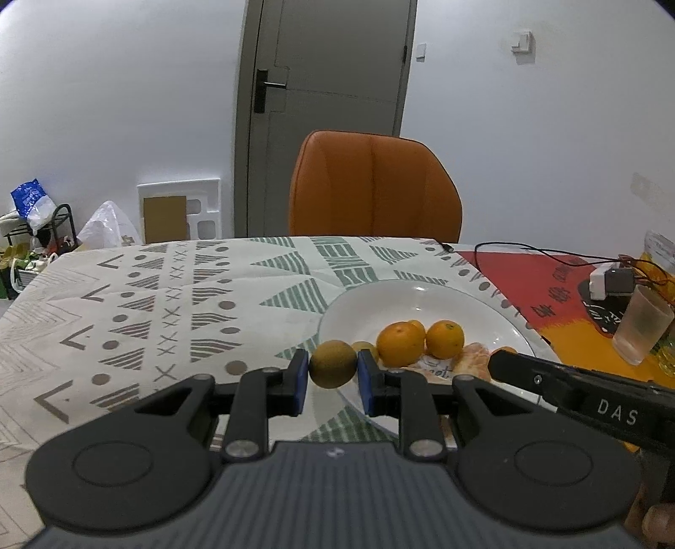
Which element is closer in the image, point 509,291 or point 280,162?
point 509,291

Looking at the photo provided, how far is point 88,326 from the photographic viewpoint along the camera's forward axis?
25.8 cm

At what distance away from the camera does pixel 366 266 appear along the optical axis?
0.428 m

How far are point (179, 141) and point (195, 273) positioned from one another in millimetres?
1327

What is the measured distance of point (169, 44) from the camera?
3.388ft

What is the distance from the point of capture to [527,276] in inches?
19.67

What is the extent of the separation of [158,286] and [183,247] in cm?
10.8

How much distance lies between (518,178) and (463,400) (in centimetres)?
107.4

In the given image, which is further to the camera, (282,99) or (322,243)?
(282,99)

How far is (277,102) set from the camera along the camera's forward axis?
1367 mm

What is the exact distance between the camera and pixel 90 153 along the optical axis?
3.842 ft

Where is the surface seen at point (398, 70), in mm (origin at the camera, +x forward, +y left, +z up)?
(1415, -352, 1161)

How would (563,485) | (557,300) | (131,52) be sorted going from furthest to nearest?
(131,52)
(557,300)
(563,485)

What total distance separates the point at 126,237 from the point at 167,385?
143.0cm

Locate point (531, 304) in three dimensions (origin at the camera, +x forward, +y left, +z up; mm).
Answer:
(414, -302, -34)

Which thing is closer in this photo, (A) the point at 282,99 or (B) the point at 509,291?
(B) the point at 509,291

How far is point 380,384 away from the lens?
0.103 metres

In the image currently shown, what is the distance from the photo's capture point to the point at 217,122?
133.7cm

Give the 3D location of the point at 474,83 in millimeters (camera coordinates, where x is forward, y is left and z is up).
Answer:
(986, -564, 801)

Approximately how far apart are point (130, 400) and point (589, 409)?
11.60 inches

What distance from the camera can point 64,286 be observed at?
30.9cm

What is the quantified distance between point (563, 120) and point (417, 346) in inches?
35.67

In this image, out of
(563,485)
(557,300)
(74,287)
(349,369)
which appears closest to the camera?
(563,485)
